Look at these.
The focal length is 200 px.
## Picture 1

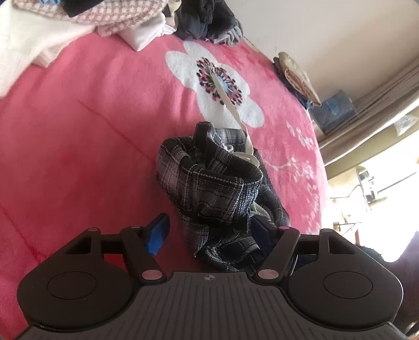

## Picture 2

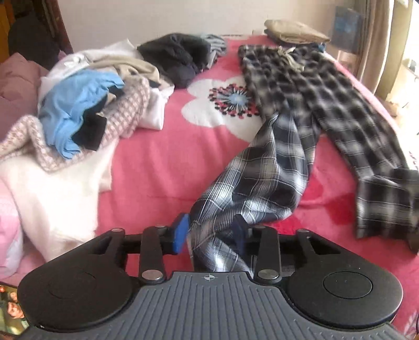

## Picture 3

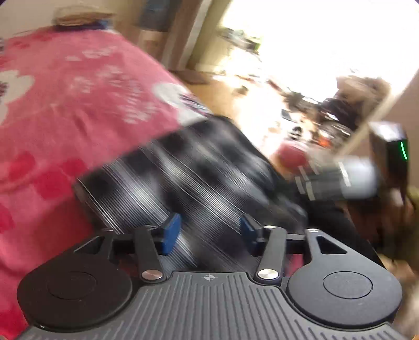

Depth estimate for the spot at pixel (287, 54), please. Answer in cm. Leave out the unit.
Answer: 226.1
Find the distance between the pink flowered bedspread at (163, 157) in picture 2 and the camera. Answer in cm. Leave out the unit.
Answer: 31.6
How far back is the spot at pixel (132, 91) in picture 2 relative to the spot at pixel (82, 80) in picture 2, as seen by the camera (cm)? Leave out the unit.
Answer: 6.4
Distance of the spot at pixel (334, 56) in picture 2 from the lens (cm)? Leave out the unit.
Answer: 118.2
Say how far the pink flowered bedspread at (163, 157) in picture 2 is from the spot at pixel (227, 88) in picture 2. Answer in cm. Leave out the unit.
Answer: 24.4
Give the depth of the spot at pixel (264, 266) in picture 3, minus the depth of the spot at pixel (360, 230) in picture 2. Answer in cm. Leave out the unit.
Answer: -14.9
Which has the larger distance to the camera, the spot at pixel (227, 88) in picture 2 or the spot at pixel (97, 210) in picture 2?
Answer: spot at pixel (227, 88) in picture 2
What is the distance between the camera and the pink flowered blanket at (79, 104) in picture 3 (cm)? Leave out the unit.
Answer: 25.3
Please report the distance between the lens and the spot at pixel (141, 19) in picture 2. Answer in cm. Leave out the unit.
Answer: 114.3
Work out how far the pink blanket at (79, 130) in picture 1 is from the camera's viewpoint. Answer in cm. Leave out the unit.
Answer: 15.4
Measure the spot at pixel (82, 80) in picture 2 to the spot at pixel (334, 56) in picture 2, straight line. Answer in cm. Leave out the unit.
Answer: 176.0
